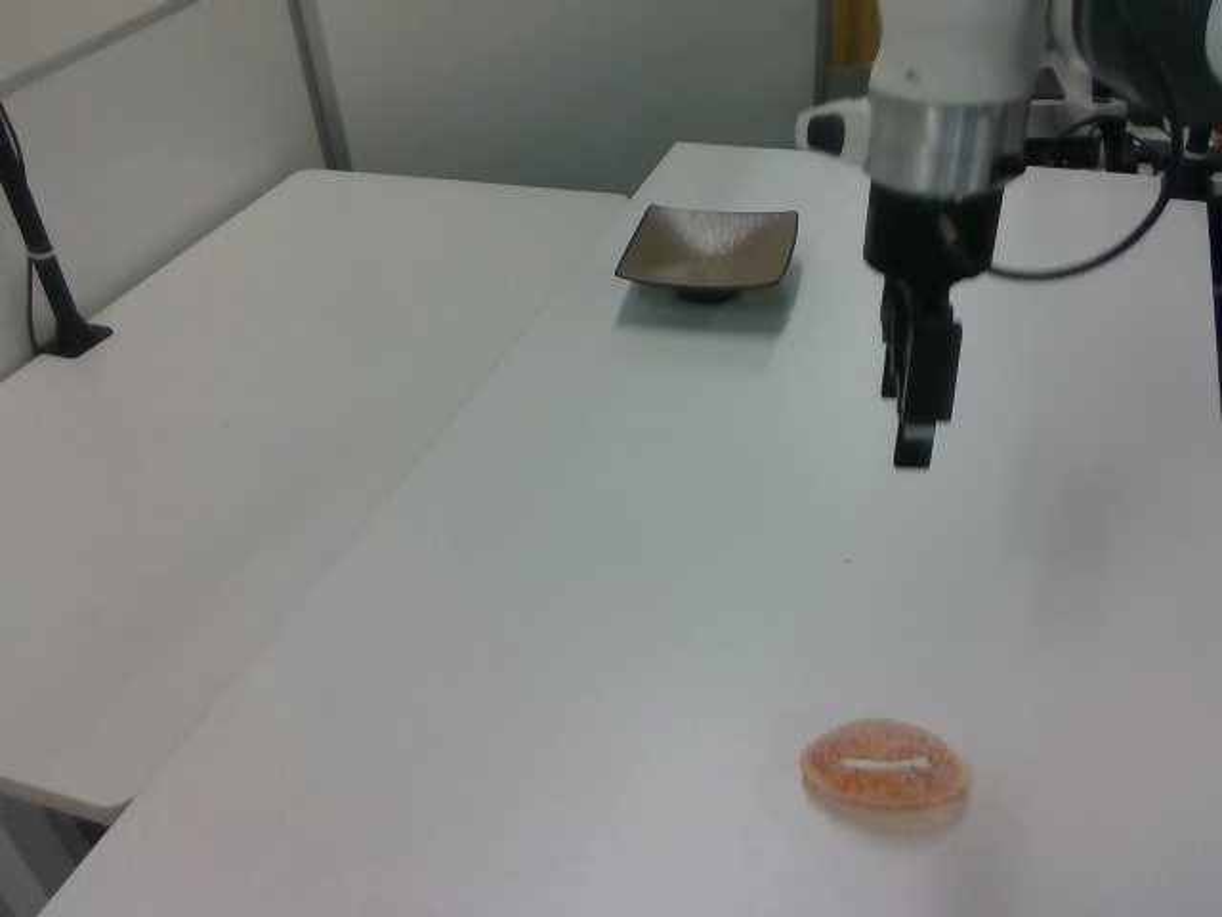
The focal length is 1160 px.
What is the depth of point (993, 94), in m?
0.607
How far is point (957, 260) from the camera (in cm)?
66.0
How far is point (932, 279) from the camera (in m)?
0.666
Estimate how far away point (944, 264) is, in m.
0.661
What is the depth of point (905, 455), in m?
0.706
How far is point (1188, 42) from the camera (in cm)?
53.2
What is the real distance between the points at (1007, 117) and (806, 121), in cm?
12.3
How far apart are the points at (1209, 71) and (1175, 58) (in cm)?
1.6
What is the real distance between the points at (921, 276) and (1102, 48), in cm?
14.8
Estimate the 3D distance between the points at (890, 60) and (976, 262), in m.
0.125
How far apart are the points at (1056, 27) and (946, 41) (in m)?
0.068
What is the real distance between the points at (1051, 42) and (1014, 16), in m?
0.052
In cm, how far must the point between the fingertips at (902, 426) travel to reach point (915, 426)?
6.5
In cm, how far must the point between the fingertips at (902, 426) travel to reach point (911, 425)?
6.5
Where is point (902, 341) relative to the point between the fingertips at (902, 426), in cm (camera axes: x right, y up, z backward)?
-1.6, 5.0, 6.4
